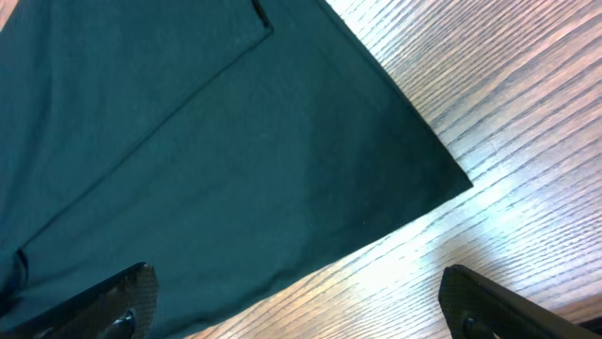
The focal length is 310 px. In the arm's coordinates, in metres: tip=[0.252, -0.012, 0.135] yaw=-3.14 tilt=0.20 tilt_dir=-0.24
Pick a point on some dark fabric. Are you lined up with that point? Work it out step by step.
Dark fabric: pixel (222, 151)
Going straight down, the gripper lands at: (337, 144)
Offset right in the picture ≈ -0.094 m
Offset up in the picture ≈ -0.013 m
Picture right, in the arm's axes = (cos(yaw), sin(yaw)) = (cos(-3.14), sin(-3.14)) = (-1.000, -0.002)
Picture up, in the arm's axes = (-sin(yaw), cos(yaw)) = (0.002, -1.000)
Move = offset right * picture right + offset up * picture up = -0.094 * (-1.000, -0.002) + (-0.013) * (0.002, -1.000) = (0.094, 0.013) m
Target = tip + move = (0.252, -0.012) + (0.094, 0.013) = (0.346, 0.001) m
Distance to move = sqrt(0.094^2 + 0.013^2) = 0.095 m
Lined up (within 0.02 m)? 0.095 >= 0.02, so no
